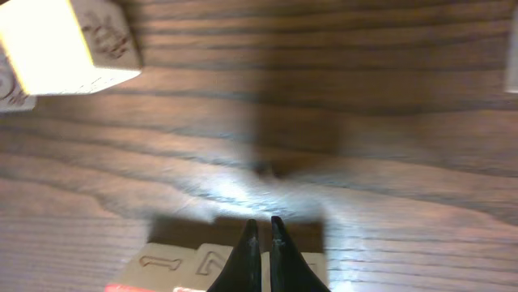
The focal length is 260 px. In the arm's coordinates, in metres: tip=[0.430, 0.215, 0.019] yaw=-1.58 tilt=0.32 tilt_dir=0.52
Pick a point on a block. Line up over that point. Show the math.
Block: pixel (70, 49)
Going straight down, the gripper lands at: (265, 213)
Error right in the image ≈ -0.062 m
Error up in the image ≈ 0.066 m
Image right, in the arm's axes = (cos(yaw), sin(yaw)) = (cos(-1.58), sin(-1.58)) = (-0.009, -1.000)
Image up, in the arm's axes = (-sin(yaw), cos(yaw)) = (1.000, -0.009)
Move = error right × image right + error up × image up = -0.062 × (-0.009, -1.000) + 0.066 × (1.000, -0.009) = (0.067, 0.061) m
Goal = tip + move = (0.430, 0.215) + (0.067, 0.061) = (0.497, 0.276) m
Length of the move = √(0.067² + 0.061²) = 0.091 m
Lined up already (within 0.02 m)? 0.091 ≥ 0.02, so no
